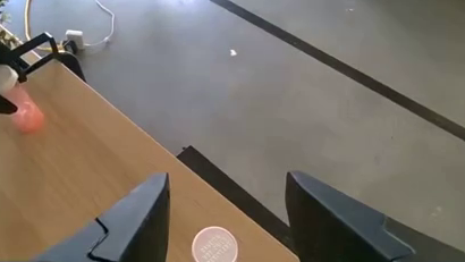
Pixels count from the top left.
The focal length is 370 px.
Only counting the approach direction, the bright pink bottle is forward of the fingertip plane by 3 inches.
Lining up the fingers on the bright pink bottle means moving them 0 inches to the left and 3 inches down.
